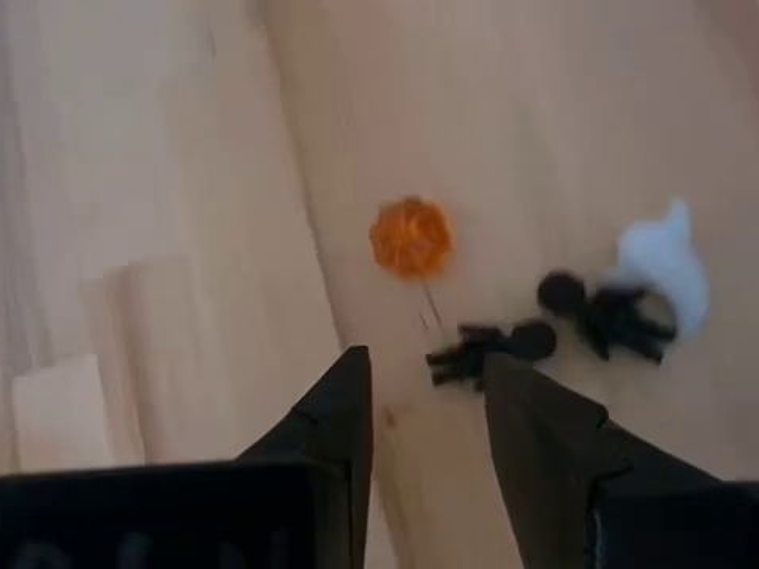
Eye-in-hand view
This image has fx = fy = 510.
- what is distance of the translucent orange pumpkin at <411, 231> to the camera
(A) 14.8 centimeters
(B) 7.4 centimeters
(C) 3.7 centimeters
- A
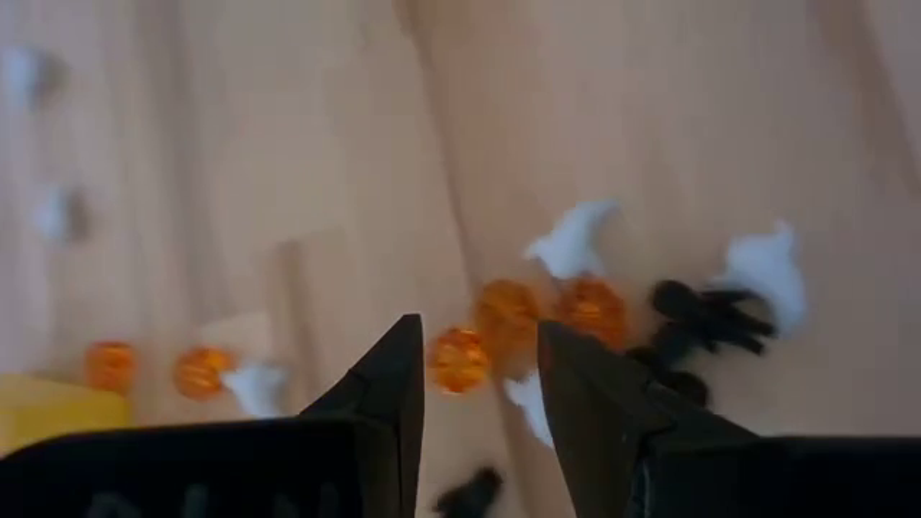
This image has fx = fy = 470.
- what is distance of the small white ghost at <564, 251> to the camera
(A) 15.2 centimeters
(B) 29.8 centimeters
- A
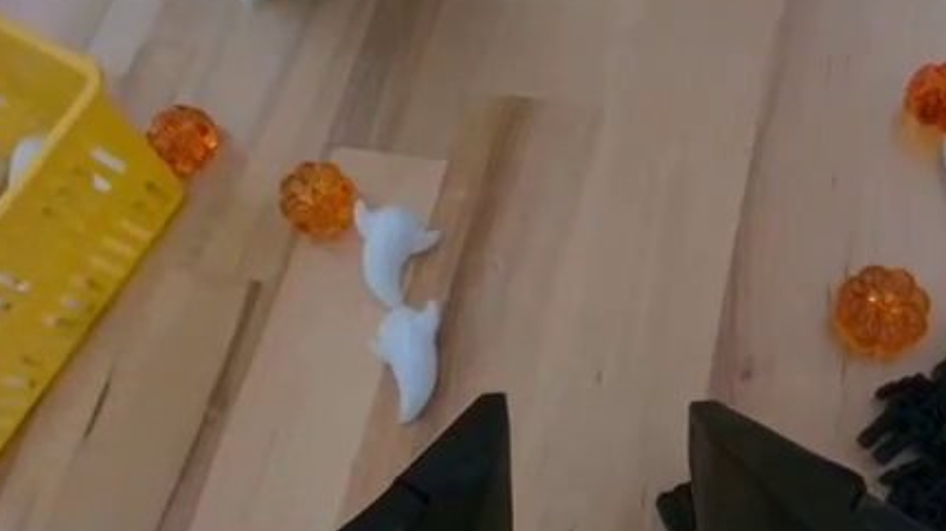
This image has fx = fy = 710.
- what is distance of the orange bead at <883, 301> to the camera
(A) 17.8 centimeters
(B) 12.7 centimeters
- A
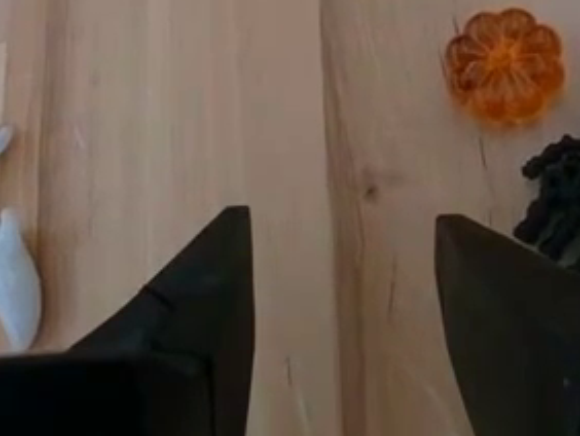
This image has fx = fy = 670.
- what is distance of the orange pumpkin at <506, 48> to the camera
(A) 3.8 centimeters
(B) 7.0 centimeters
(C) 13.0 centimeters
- C
